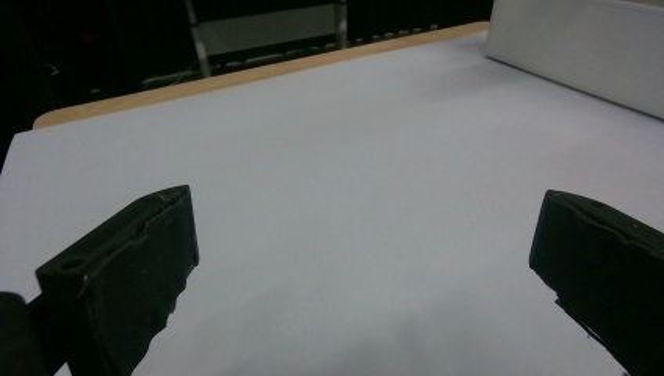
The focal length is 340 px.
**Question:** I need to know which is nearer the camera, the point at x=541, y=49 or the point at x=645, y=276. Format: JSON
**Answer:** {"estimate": "point at x=645, y=276"}

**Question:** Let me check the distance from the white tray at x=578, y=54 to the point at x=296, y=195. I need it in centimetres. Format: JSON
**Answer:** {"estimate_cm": 36}

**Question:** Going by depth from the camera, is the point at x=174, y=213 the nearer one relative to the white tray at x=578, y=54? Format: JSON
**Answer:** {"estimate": true}

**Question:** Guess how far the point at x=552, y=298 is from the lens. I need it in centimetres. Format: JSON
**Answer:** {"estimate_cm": 19}

